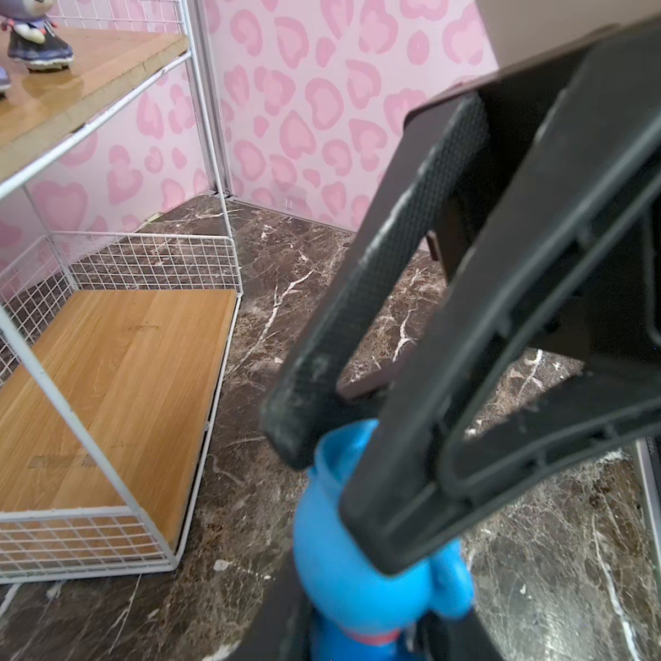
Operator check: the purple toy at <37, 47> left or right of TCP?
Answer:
Left, as far as I can tell.
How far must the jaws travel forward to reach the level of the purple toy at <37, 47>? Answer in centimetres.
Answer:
Estimated 17.0 centimetres.
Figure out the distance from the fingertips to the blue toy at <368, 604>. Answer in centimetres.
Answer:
roughly 4.2 centimetres
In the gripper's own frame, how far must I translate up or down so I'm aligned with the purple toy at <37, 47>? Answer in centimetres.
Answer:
It's 12.3 centimetres up in the gripper's frame.
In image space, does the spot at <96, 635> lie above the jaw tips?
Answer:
No.
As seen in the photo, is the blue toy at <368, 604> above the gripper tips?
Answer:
No.
